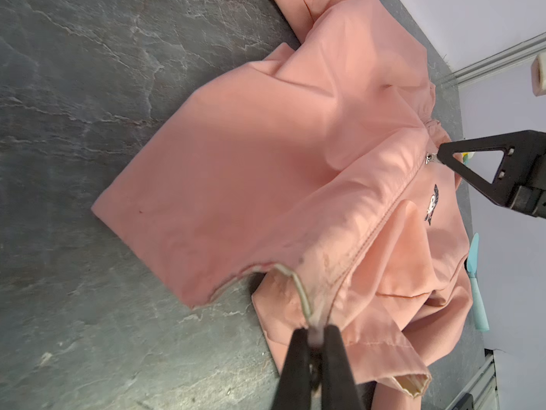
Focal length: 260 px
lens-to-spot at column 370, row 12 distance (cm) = 26.2
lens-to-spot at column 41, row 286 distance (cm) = 15.4
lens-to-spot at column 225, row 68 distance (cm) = 22.7
